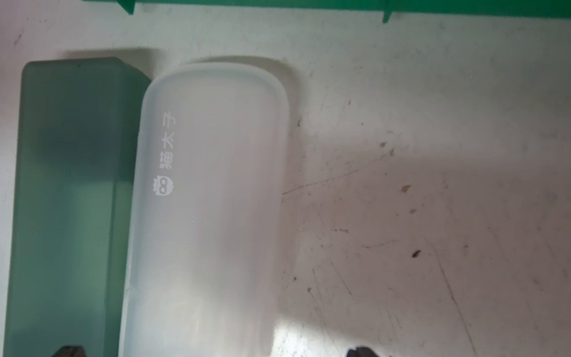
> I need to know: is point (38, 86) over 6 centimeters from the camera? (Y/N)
Y
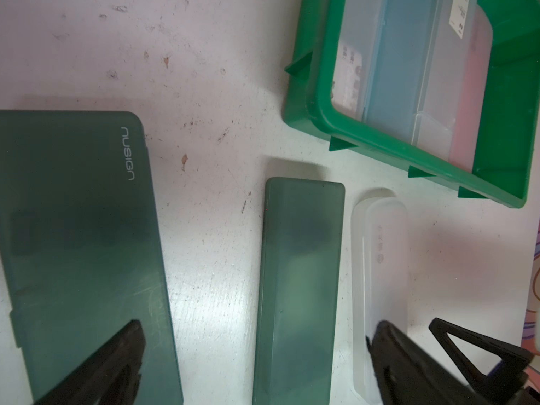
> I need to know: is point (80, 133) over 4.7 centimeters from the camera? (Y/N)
Y
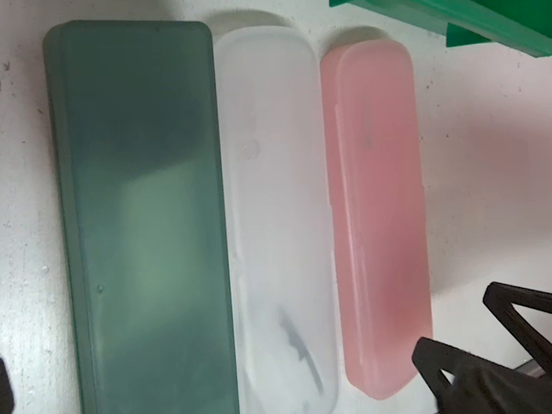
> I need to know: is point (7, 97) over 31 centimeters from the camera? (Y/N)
N
